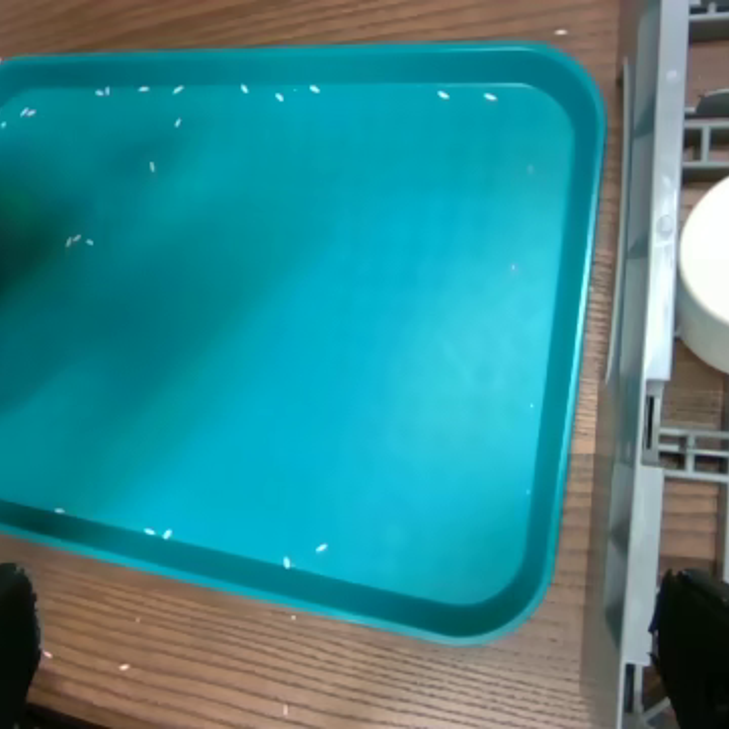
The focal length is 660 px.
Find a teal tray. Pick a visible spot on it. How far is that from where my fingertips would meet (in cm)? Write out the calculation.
Where the fingertips would meet: pixel (345, 603), depth ≈ 9.5 cm
Teal tray: pixel (310, 304), depth ≈ 36.5 cm
Ahead = object depth - fingertip depth = 36.5 - 9.5 = 27.0 cm
Right of the fingertips ≈ -1.9 cm
Down from the fingertips ≈ -6.6 cm
Distance = √(ahead² + right² + down²) = √(27.0² + (-1.9)² + (-6.6)²) = 27.9 cm
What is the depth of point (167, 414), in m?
0.386
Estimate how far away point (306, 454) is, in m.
0.358
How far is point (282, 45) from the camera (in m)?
0.388
